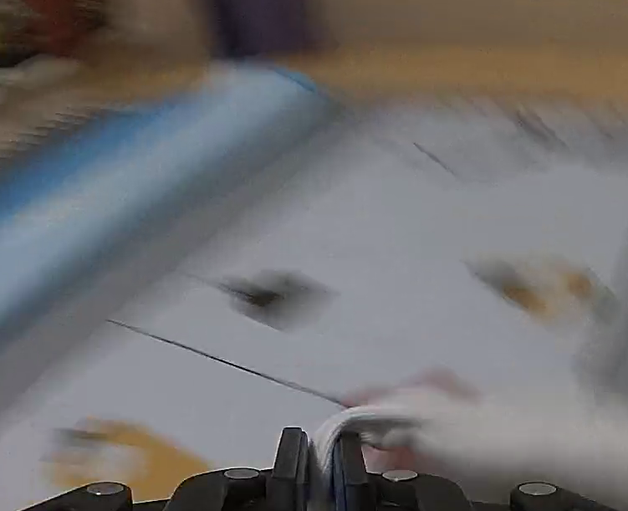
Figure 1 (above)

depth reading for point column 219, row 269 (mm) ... 515
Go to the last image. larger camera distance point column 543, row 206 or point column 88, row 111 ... point column 88, row 111
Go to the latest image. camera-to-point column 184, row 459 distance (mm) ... 320
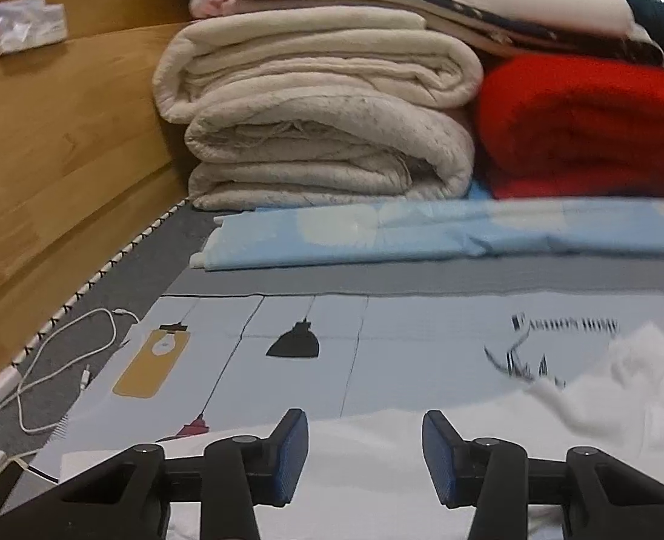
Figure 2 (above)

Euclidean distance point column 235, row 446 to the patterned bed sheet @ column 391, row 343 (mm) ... 390
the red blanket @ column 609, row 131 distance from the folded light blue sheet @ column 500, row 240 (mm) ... 311
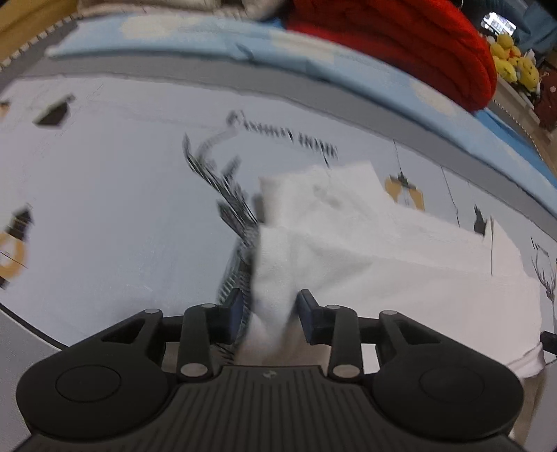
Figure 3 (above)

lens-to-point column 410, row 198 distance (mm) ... 278
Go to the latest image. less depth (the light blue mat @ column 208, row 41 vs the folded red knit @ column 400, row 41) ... light blue mat
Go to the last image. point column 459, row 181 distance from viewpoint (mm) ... 334
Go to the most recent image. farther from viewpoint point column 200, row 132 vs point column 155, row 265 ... point column 200, row 132
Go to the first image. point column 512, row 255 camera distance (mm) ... 420
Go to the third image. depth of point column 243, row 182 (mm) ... 232
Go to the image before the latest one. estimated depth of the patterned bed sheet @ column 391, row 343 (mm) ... 475
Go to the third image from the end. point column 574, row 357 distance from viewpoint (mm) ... 313
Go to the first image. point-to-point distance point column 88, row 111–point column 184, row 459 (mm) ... 1112
